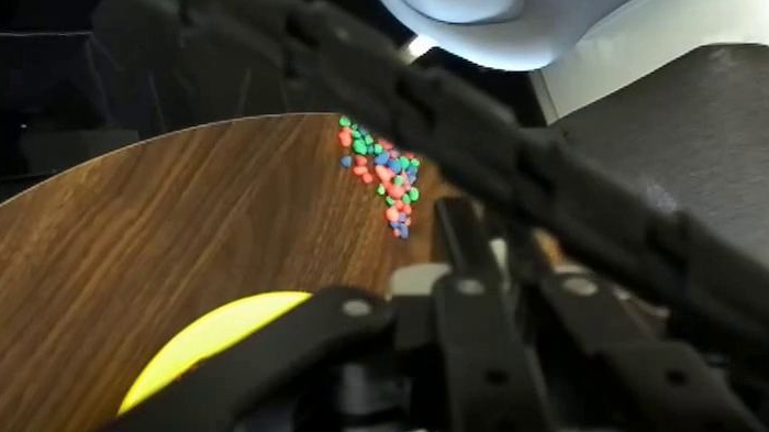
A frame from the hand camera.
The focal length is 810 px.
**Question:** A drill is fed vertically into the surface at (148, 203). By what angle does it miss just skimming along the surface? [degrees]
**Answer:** 90°

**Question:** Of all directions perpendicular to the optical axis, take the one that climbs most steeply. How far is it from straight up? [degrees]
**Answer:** 48°

